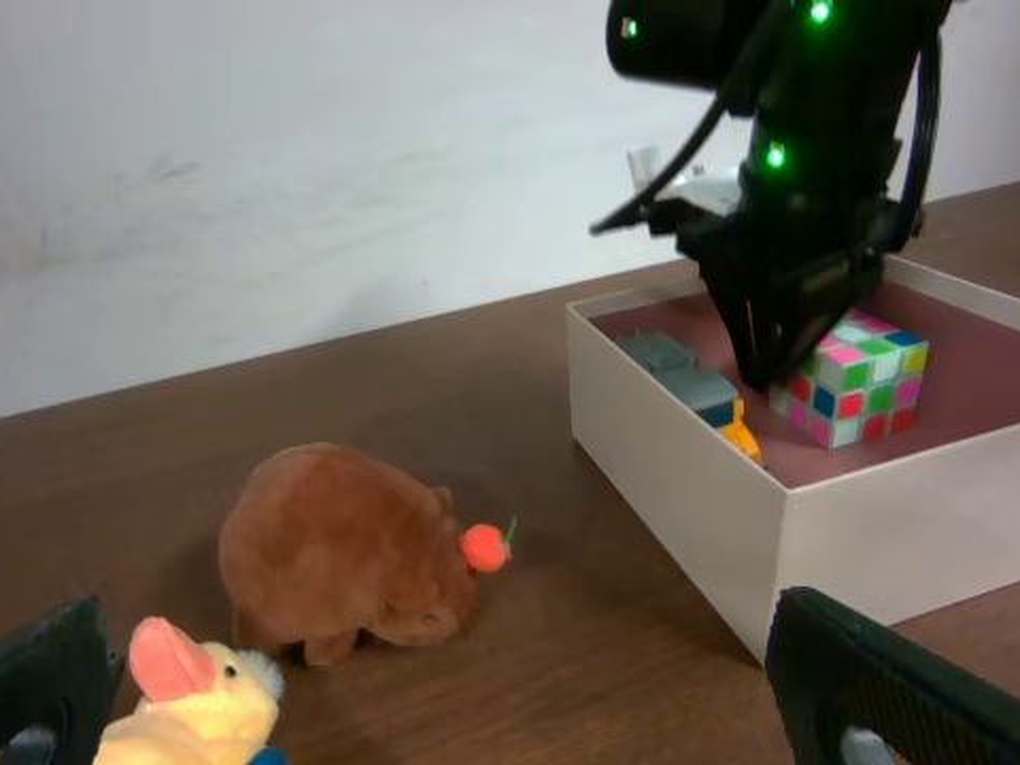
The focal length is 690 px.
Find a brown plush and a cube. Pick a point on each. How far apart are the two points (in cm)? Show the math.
Brown plush: pixel (341, 534), depth ≈ 28.3 cm
Cube: pixel (844, 400), depth ≈ 38.5 cm
Difference in the image plane ≈ 27.2 cm
Depth difference = 38.5 − 28.3 = 10.2 cm
Total distance = √(difference in the image plane² + depth difference²) = √(27.2² + 10.2²) = 29.0 cm
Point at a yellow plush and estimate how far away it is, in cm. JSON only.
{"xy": [202, 721], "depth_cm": 24.0}
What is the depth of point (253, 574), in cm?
28.9
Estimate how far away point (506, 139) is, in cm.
59.3
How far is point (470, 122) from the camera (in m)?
0.578
